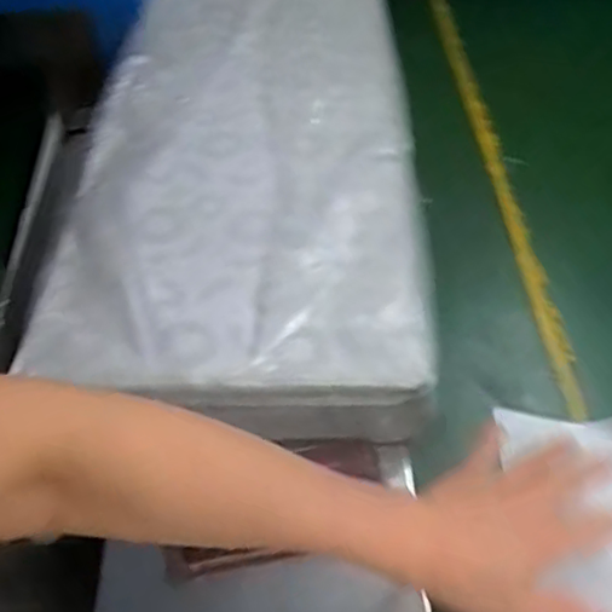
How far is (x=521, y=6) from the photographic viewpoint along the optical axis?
1.03 m

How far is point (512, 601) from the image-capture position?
0.40 m

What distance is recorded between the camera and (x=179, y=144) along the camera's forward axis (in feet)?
2.40

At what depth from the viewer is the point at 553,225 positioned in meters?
0.84

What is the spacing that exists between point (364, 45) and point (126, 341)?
50.0 centimetres

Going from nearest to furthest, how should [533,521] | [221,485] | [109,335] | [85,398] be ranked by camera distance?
[85,398] → [221,485] → [533,521] → [109,335]

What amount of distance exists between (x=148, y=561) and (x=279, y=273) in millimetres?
249

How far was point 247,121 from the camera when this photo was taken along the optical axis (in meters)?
0.78

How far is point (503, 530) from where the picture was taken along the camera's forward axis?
0.41 m

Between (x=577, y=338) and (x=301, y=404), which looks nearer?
(x=301, y=404)

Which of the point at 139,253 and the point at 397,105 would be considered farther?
the point at 397,105

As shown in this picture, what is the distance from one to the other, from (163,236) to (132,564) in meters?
0.28

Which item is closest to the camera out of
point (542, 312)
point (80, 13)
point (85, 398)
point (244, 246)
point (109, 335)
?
point (85, 398)

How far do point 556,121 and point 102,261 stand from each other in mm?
543

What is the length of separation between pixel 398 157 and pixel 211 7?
361mm

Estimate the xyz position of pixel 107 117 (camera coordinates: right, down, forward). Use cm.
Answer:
(-21.4, -20.2, 80.0)

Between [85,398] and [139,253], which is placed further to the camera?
[139,253]

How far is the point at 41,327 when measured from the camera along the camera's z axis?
621 mm

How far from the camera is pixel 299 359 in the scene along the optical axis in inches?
22.77

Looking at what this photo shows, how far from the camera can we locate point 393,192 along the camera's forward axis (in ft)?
2.29

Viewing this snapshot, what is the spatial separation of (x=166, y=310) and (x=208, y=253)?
0.07 metres

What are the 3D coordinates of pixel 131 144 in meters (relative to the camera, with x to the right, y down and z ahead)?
(-0.178, -0.164, 0.758)

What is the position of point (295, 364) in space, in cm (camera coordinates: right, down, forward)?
(-0.8, 4.4, 57.4)
